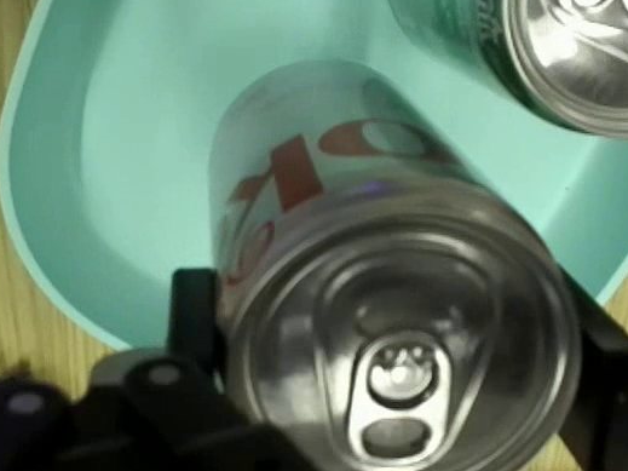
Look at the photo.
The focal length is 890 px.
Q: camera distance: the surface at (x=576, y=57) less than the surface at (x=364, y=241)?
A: no
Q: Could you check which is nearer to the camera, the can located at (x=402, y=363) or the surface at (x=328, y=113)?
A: the can located at (x=402, y=363)
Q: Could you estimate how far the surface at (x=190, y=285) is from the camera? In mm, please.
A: 154 mm
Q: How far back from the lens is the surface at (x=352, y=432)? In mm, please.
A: 143 mm
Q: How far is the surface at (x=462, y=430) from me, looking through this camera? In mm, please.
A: 145 mm
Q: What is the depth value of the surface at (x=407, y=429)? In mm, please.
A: 144 mm
